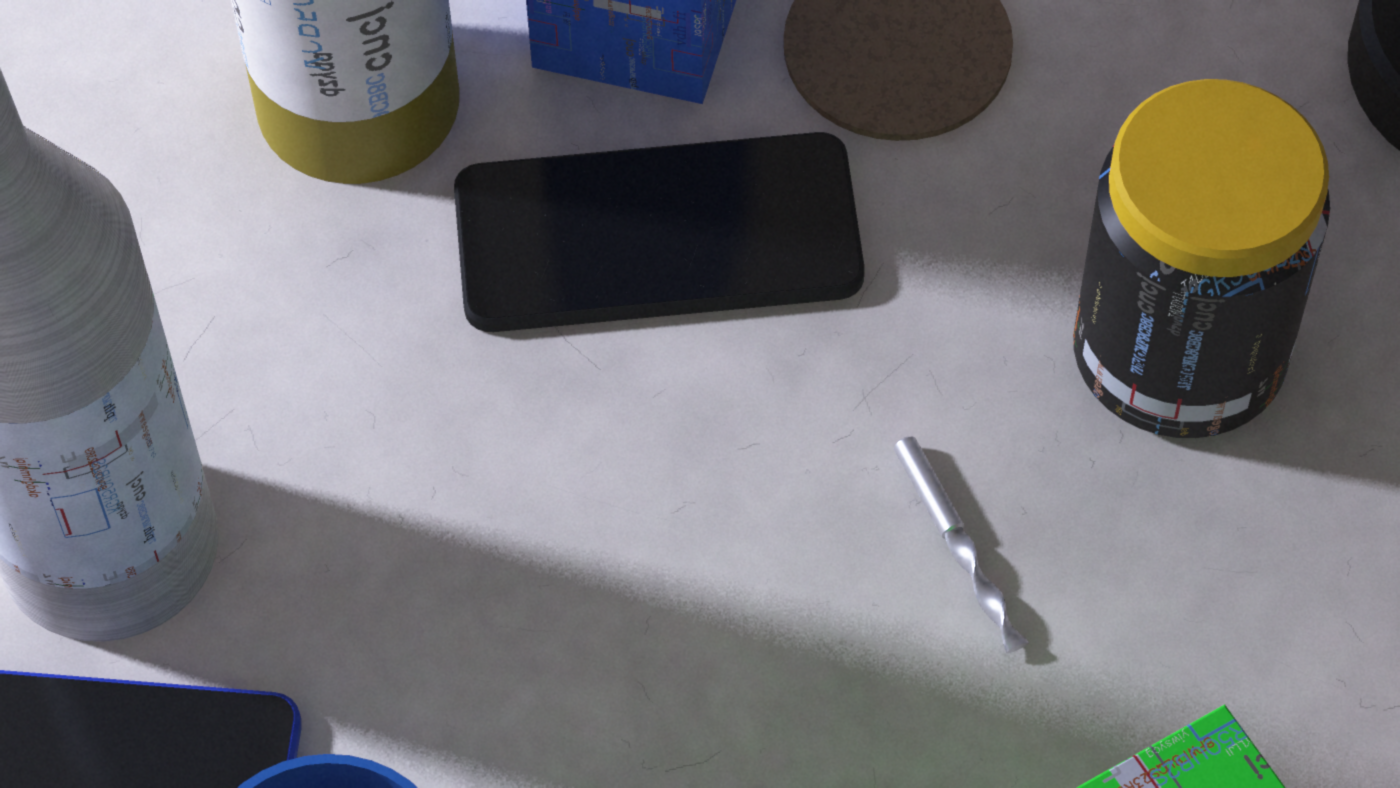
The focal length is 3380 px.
[request] The jar located at 1201,257 and the phone located at 657,232: distance? [cm] A rough figure will do.
[reply] approx. 22 cm
[request] Point 552,165 and point 667,53: distance? [cm] A rough figure will do.
[reply] approx. 6 cm
[request] Point 311,126 and point 74,164: distance? [cm] A rough figure will do.
[reply] approx. 23 cm
